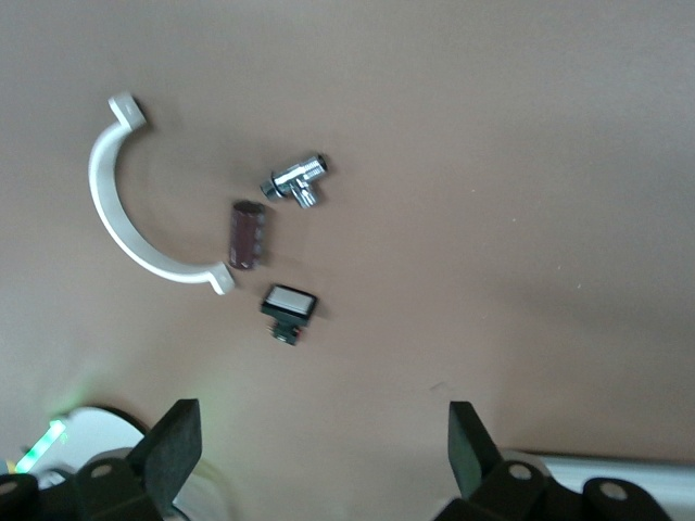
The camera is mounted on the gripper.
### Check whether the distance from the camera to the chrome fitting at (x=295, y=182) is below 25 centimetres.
no

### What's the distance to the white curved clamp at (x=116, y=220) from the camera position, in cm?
~42.1 centimetres

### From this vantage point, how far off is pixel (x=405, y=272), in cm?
~39.5 centimetres

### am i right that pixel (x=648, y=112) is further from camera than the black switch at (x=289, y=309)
no

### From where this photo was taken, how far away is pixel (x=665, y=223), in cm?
~32.7 centimetres

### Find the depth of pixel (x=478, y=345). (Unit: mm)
~414 millimetres

